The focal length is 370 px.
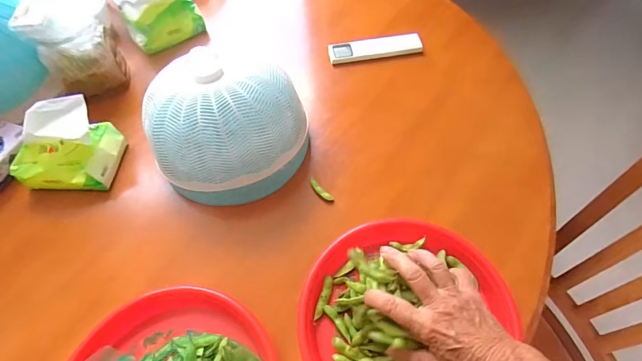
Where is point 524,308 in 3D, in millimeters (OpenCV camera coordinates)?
(271, 170, 498)

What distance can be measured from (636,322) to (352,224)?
49.5 cm

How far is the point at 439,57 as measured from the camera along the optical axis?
0.709 m

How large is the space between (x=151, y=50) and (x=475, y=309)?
73.7 centimetres

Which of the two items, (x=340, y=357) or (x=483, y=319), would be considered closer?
(x=483, y=319)

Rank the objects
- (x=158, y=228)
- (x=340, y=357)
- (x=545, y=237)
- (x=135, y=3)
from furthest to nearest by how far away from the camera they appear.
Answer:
(x=135, y=3) → (x=158, y=228) → (x=545, y=237) → (x=340, y=357)

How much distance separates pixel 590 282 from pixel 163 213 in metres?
0.734

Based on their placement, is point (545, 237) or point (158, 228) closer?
point (545, 237)

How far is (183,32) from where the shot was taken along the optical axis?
767 millimetres

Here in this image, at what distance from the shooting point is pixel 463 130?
61.3 centimetres

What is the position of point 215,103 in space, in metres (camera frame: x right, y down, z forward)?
(-0.136, -0.099, 0.483)

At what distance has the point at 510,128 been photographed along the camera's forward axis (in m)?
0.603

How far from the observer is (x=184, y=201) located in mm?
599

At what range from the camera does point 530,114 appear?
0.609 meters

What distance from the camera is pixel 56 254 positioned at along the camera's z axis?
1.806 feet

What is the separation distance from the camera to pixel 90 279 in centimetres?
53.2

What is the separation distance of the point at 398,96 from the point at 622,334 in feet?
1.837

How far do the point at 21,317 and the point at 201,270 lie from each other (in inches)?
9.20

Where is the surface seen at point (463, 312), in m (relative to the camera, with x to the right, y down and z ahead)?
(0.139, 0.129, 0.365)

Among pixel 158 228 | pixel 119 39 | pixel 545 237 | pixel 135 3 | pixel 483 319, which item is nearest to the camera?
pixel 483 319

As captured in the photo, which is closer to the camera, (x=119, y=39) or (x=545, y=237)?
(x=545, y=237)

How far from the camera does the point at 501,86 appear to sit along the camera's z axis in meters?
0.642

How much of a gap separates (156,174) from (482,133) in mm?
536
